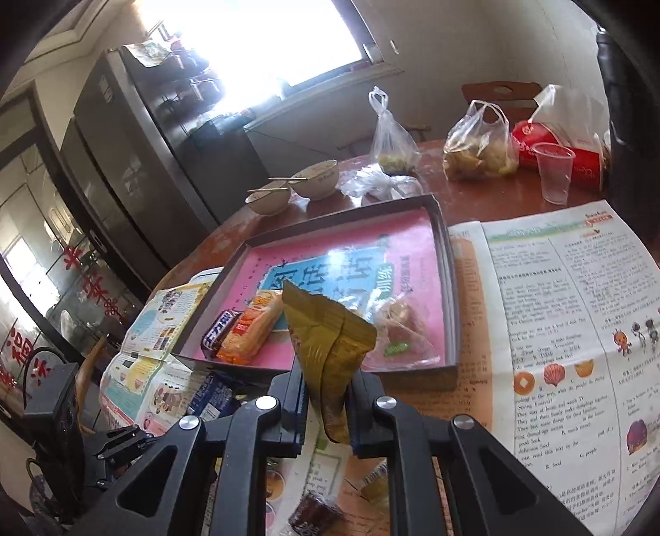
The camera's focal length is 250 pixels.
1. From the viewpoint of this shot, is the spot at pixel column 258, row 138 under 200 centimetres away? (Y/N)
Y
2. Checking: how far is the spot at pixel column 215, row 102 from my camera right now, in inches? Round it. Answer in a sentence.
The spot at pixel column 215, row 102 appears at a camera distance of 34 inches.
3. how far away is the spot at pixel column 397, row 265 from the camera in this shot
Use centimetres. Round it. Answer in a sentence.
Relative to the camera, the spot at pixel column 397, row 265 sits at a depth of 26 centimetres.
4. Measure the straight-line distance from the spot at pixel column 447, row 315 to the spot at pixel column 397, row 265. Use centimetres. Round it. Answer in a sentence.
The distance from the spot at pixel column 447, row 315 to the spot at pixel column 397, row 265 is 9 centimetres.
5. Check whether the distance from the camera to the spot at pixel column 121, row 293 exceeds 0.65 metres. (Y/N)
Y
